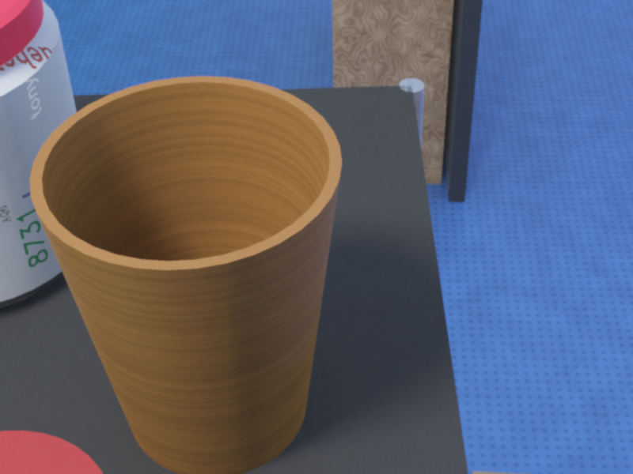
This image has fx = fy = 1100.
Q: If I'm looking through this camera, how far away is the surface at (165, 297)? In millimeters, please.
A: Depth: 256 millimetres.
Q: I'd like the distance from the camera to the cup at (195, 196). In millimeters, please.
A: The camera is 325 millimetres from the cup at (195, 196).
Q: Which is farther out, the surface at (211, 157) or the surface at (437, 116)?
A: The surface at (437, 116) is the more distant one.
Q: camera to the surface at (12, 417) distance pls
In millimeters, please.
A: That's 340 millimetres.
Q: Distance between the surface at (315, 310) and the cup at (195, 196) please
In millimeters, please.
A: Straight line: 57 millimetres.
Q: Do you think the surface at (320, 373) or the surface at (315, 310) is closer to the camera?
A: the surface at (315, 310)
